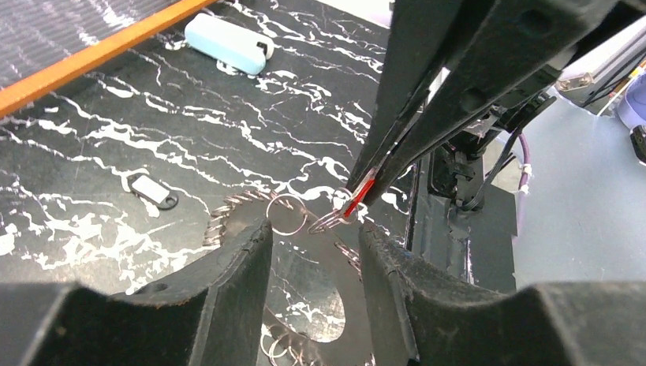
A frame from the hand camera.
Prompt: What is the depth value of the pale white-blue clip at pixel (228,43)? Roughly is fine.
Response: about 41 centimeters

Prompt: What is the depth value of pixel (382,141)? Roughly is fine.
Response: about 14 centimeters

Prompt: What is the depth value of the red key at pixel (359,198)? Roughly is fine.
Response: about 15 centimeters

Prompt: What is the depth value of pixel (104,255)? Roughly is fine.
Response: about 27 centimeters

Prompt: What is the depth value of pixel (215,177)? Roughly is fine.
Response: about 34 centimeters

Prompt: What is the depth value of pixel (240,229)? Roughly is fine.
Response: about 31 centimeters

